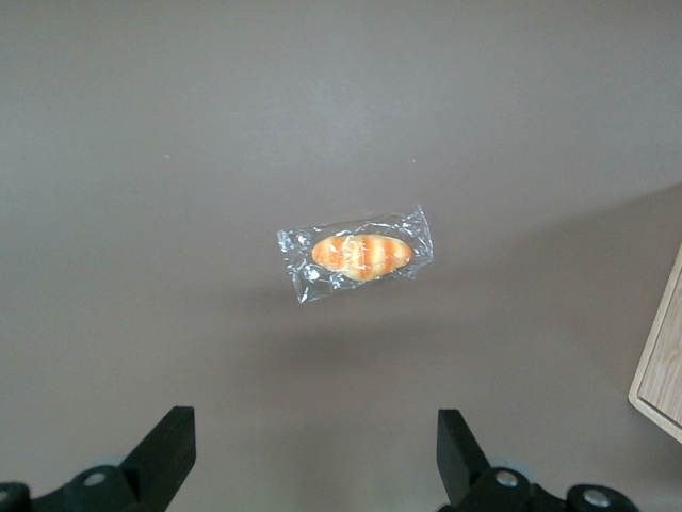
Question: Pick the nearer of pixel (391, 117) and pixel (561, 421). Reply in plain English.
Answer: Pixel (391, 117) is the nearer one.

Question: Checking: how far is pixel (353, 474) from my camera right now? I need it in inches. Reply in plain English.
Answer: Roughly 25.1 in from the viewpoint.

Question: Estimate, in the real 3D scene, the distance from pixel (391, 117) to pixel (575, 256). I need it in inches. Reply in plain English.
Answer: Approximately 12.7 in.

